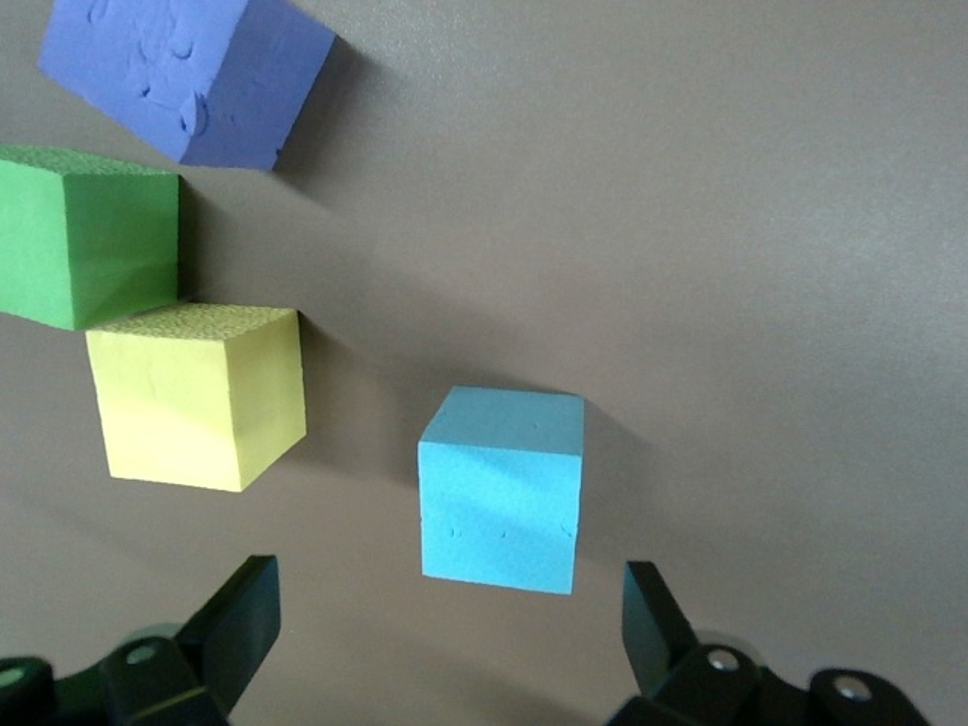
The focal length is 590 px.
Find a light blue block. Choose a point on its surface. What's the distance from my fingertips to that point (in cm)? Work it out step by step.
Where the fingertips would meet: pixel (451, 591), depth ≈ 16.4 cm
Light blue block: pixel (504, 486), depth ≈ 21.2 cm
Ahead = object depth − fingertip depth = 21.2 − 16.4 = 4.8 cm
Right of the fingertips ≈ 1.6 cm
Down from the fingertips ≈ -2.0 cm
Straight-line distance = √(ahead² + right² + down²) = √(4.8² + 1.6² + (-2.0)²) = 5.4 cm
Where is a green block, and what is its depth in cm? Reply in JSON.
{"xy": [83, 233], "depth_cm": 22.1}
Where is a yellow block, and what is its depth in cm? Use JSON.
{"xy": [197, 394], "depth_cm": 22.5}
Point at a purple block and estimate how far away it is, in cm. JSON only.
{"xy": [188, 68], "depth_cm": 18.7}
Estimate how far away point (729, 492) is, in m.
0.26
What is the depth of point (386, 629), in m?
0.32
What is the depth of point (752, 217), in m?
0.23
